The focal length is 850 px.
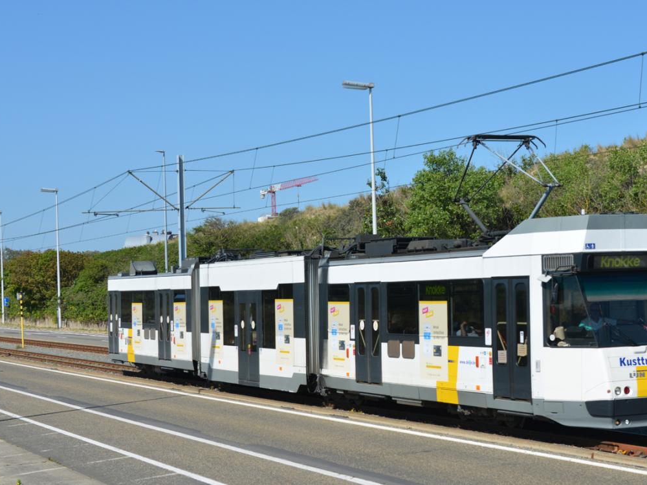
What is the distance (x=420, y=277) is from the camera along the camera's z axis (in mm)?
15077

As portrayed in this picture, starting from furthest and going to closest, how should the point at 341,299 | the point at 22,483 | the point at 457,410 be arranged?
the point at 341,299, the point at 457,410, the point at 22,483

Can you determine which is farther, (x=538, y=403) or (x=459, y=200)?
(x=459, y=200)

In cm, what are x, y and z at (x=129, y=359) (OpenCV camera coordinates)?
(-625, 378, 2765)

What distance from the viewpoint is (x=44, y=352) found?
135 feet

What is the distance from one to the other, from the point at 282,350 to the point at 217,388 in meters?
4.70

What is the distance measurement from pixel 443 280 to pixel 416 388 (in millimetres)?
2042

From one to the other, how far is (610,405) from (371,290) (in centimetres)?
561

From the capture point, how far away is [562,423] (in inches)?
481

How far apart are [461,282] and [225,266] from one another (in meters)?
8.73

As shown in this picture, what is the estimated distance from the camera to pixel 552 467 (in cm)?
1076

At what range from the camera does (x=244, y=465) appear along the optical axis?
11.8 m

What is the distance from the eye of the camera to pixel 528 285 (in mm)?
12820

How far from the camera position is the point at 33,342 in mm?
49659

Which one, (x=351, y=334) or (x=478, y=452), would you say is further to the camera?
(x=351, y=334)

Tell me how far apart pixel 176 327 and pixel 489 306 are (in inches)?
499

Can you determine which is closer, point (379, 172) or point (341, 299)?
point (341, 299)

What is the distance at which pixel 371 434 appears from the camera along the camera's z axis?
550 inches

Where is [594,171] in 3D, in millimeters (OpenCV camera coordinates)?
(13689, -3606, 42611)

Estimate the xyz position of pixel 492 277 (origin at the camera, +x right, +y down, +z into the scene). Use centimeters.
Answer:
(270, 56, 1354)

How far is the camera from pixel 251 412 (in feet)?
56.8

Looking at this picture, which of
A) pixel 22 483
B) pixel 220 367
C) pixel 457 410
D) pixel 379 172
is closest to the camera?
pixel 22 483

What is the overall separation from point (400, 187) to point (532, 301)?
1861 inches
